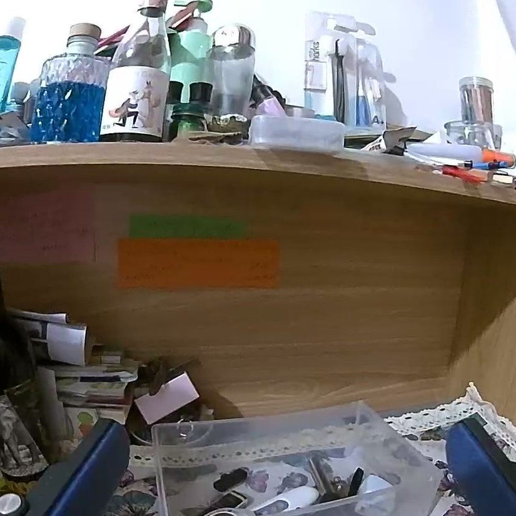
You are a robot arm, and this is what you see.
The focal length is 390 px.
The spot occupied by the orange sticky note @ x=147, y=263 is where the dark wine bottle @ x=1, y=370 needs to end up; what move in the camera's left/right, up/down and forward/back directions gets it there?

6.7 cm right / 11.0 cm up / 19.7 cm forward

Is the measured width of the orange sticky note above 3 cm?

yes

